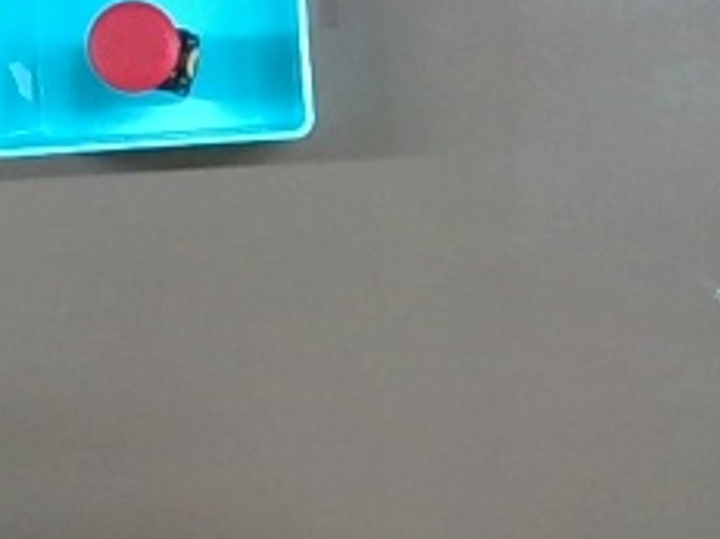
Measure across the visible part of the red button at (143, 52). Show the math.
Physical size ≈ 3.8 cm
Edge pixels: (143, 1), (143, 91)
Apparent size = 91 − 1 = 90 px
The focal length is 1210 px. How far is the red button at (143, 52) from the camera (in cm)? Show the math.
Distance from the camera = focal length × physical size ÷ apparent size = 1210 × 3.8 ÷ 90 = 51.1 cm
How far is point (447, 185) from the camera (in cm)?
58.2
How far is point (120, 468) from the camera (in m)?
0.588
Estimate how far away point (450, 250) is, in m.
0.583
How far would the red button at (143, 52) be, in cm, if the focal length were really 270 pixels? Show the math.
Distance from the camera = focal length × physical size ÷ apparent size = 270 × 3.8 ÷ 90 = 11.4 cm
